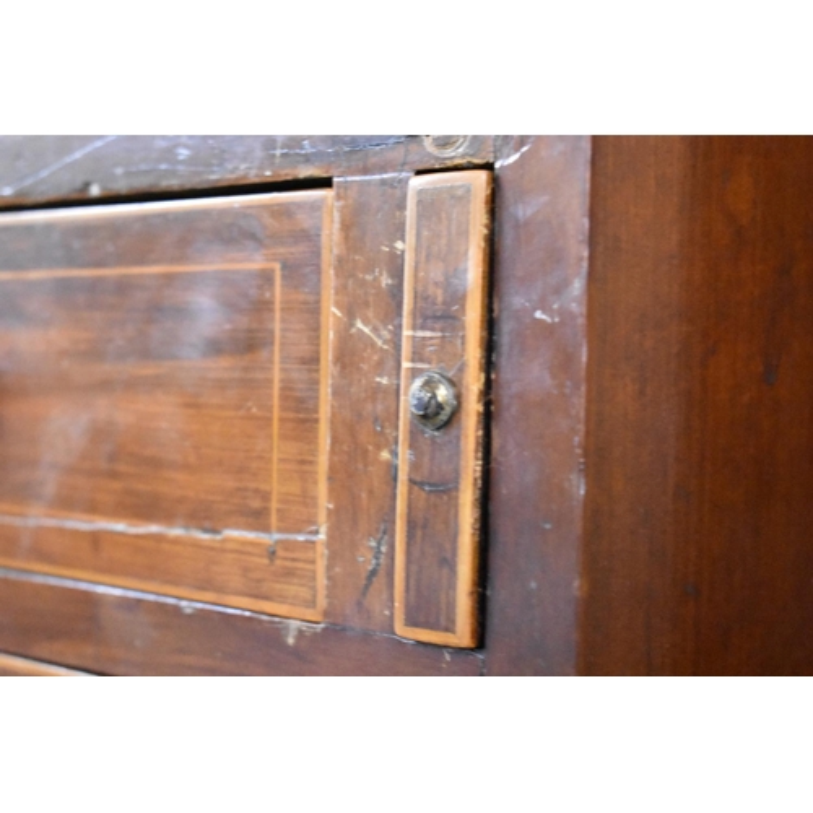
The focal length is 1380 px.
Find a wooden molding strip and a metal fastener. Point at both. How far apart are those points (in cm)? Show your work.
Wooden molding strip: at (451, 444), depth ≈ 33.4 cm
Metal fastener: at (433, 400), depth ≈ 33.3 cm
Gap across the image ≈ 1.1 cm
Depth gap = 33.4 - 33.3 = 0.1 cm
Distance = √(gap across the image² + depth gap²) = √(1.1² + 0.1²) = 1.1 cm
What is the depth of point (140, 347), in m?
0.385
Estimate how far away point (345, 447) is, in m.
0.352
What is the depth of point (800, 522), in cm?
35.5
